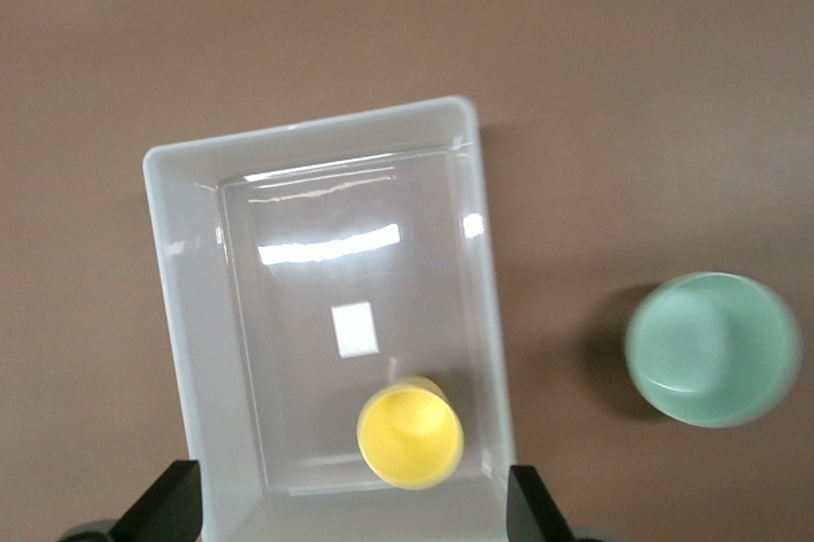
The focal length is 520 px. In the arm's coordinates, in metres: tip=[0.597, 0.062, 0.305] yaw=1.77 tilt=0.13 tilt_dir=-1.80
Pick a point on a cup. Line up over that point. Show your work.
Cup: pixel (714, 342)
Going straight down, the gripper lands at: (417, 354)
Gap right in the image ≈ 0.252 m
Gap up in the image ≈ 0.010 m
Image right, in the arm's axes = (cos(yaw), sin(yaw)) = (cos(1.77), sin(1.77)) = (-0.198, 0.980)
Image up, in the arm's axes = (-sin(yaw), cos(yaw)) = (-0.980, -0.198)
Move = gap right * image right + gap up * image up = 0.252 * (-0.198, 0.980) + 0.010 * (-0.980, -0.198) = (-0.060, 0.245) m
New position = tip + move = (0.597, 0.062) + (-0.060, 0.245) = (0.537, 0.307) m
Length of the move = sqrt((-0.060)^2 + 0.245^2) = 0.252 m
Lined up before the move (within 0.02 m)? 0.252 >= 0.02, so no
